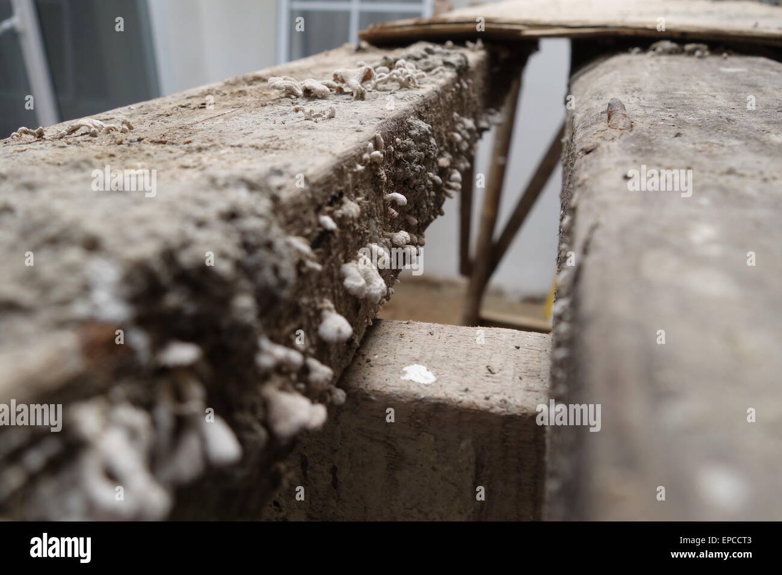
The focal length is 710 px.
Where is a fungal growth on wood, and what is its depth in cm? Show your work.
Position in the image: (94, 127)
Edges: (57, 132), (132, 125)
Size in pixels = √((132 − 57)² + (132 − 125)²) = 75 px
Real size ≈ 4.2 cm
Distance from the camera = focal length × real size ÷ size in pixels = 710 × 4.2 ÷ 75 = 39.8 cm
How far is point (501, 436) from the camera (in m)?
0.350
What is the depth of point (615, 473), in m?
0.253
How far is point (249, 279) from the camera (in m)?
0.286
